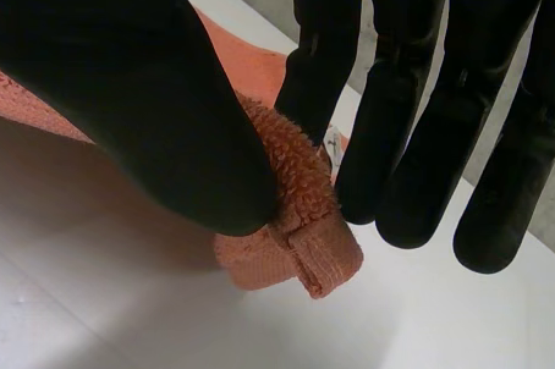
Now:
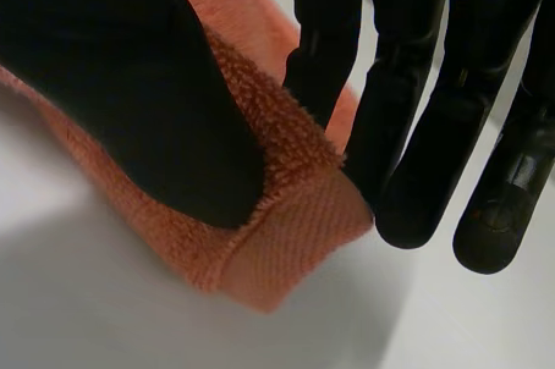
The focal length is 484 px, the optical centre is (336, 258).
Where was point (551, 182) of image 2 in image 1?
[546, 249]
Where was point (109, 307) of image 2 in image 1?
out of view
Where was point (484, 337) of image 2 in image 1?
out of view
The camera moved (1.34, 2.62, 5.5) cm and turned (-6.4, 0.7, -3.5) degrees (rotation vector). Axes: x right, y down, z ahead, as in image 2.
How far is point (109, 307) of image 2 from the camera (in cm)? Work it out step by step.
Same point in image 1: out of view, so can't triangulate
Depth by eye ≈ 12.3 cm
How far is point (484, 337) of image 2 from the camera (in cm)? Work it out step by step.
Same point in image 1: out of view, so can't triangulate
Depth by eye ≈ 24.0 cm
